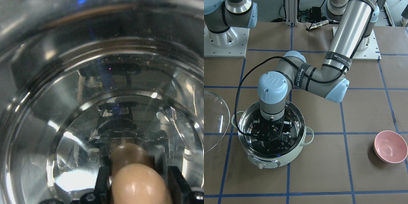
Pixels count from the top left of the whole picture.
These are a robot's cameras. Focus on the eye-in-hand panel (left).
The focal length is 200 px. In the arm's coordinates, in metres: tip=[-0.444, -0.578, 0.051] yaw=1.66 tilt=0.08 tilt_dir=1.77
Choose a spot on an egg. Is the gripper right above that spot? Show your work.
Egg: pixel (141, 187)
Going straight down, the gripper lands at: (138, 178)
Error right in the picture ≈ -0.003 m
Error up in the picture ≈ 0.010 m (measured in the arm's xy plane; from this camera angle, the point appears below the landing spot)
Picture right, in the arm's axes = (cos(yaw), sin(yaw)) = (cos(1.66), sin(1.66)) = (-0.089, 0.996)
Picture up, in the arm's axes = (-sin(yaw), cos(yaw)) = (-0.996, -0.089)
Move = error right * picture right + error up * picture up = -0.003 * (-0.089, 0.996) + 0.010 * (-0.996, -0.089) = (-0.010, -0.004) m
Target = tip + move = (-0.444, -0.578) + (-0.010, -0.004) = (-0.454, -0.582) m
Distance to move = sqrt((-0.010)^2 + (-0.004)^2) = 0.011 m
Lined up (within 0.02 m)? 0.011 < 0.02, so yes
